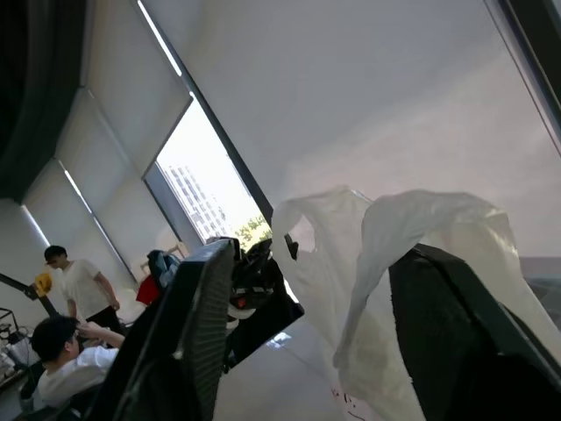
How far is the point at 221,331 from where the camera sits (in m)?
0.08

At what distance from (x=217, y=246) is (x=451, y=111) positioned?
2.927 feet

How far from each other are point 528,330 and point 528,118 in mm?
849

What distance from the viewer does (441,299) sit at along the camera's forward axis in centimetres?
7.1

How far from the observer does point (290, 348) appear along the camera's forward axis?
0.78m

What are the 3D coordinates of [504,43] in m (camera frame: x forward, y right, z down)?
(0.667, 0.447, -0.326)

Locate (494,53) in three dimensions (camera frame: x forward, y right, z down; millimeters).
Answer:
(718, 461, -331)

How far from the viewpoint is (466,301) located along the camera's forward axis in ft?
0.21

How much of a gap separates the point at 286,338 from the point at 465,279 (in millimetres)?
814

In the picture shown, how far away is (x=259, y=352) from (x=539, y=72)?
2.717 ft

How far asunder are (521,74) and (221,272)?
810 millimetres

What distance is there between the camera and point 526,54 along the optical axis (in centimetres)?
64.1

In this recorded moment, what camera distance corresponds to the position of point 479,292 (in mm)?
67

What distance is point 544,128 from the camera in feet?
2.32

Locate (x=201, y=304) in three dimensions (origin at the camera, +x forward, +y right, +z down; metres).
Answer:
(0.070, -0.015, 0.019)

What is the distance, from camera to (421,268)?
78 millimetres

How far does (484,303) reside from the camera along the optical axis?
0.06 m
